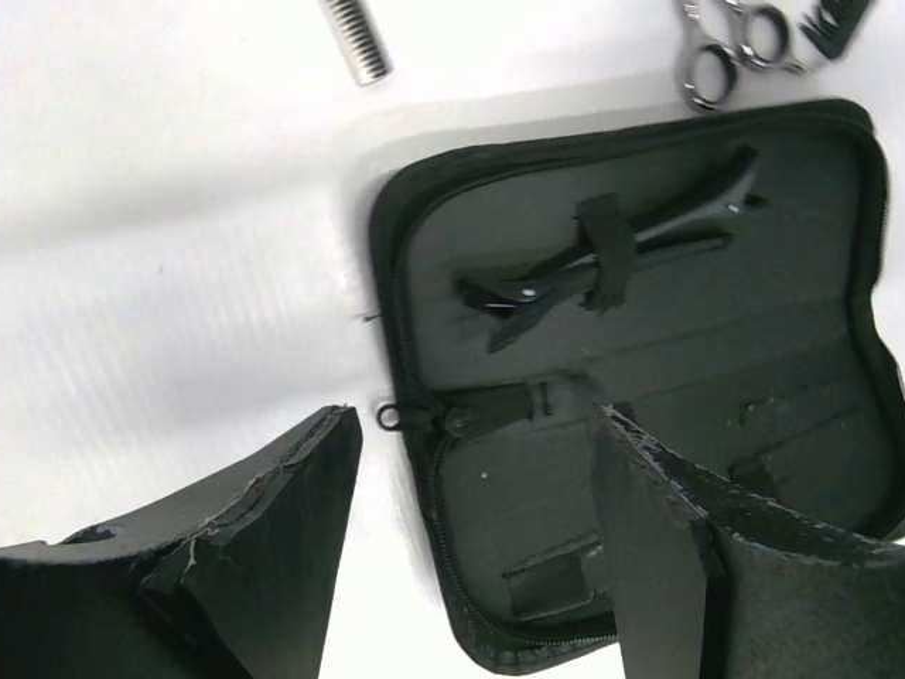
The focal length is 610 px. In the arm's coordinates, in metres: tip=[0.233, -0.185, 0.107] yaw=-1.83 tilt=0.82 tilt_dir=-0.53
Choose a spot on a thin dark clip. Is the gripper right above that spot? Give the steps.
Thin dark clip: pixel (555, 286)
Where the gripper would land: (415, 387)
Gap right in the image ≈ 0.047 m
Gap up in the image ≈ 0.036 m
Image right, in the arm's axes = (cos(yaw), sin(yaw)) = (cos(-1.83), sin(-1.83)) = (-0.256, -0.967)
Image up, in the arm's axes = (-sin(yaw), cos(yaw)) = (0.967, -0.256)
Move = gap right × image right + gap up × image up = 0.047 × (-0.256, -0.967) + 0.036 × (0.967, -0.256) = (0.023, -0.055) m
New position = tip + move = (0.233, -0.185) + (0.023, -0.055) = (0.256, -0.240) m
Distance to move = √(0.023² + (-0.055)²) = 0.060 m
Lined up (within 0.02 m)? 0.060 ≥ 0.02, so no
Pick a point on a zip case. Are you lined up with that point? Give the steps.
Zip case: pixel (745, 355)
Where the gripper would land: (415, 387)
Gap right in the image ≈ 0.147 m
Gap up in the image ≈ 0.008 m
Image right, in the arm's axes = (cos(yaw), sin(yaw)) = (cos(-1.83), sin(-1.83)) = (-0.256, -0.967)
Image up, in the arm's axes = (-sin(yaw), cos(yaw)) = (0.967, -0.256)
Move = gap right × image right + gap up × image up = 0.147 × (-0.256, -0.967) + 0.008 × (0.967, -0.256) = (-0.030, -0.144) m
New position = tip + move = (0.233, -0.185) + (-0.030, -0.144) = (0.203, -0.329) m
Distance to move = √((-0.030)² + (-0.144)²) = 0.147 m
Lined up (within 0.02 m)? 0.147 ≥ 0.02, so no
